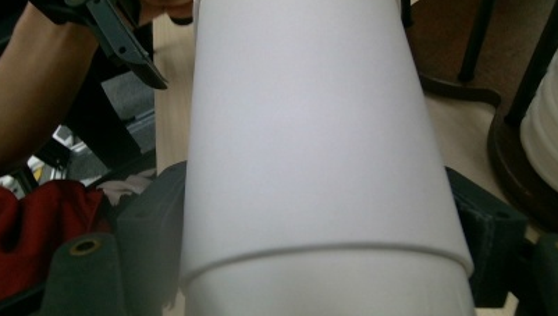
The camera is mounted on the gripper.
I'm trying to tell which is farther from the camera, the surface at column 487, row 265 or the surface at column 205, row 18.
=> The surface at column 205, row 18
Range to the surface at column 317, row 41?
=> About 6.3 cm
At what distance from the camera does the surface at column 74, row 156 appear?
=> About 109.1 cm
From where this photo was taken, how far away is the surface at column 164, row 219?
=> About 6.0 cm
